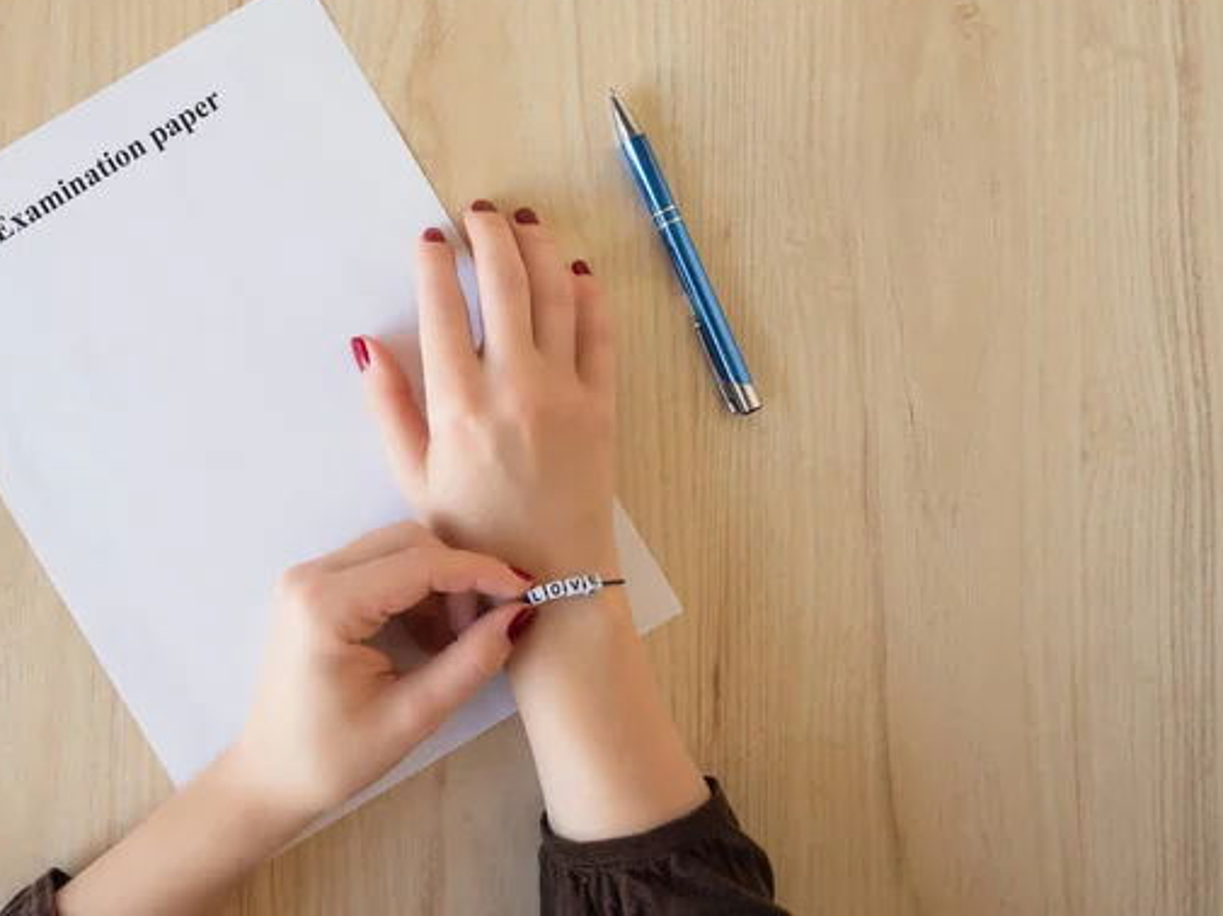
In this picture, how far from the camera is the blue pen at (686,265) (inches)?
25.8 inches

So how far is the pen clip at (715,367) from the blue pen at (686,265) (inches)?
1.7 inches

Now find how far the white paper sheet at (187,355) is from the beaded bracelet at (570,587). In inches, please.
6.9 inches

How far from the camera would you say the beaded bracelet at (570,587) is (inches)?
24.5 inches

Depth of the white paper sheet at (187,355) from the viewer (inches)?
25.5 inches

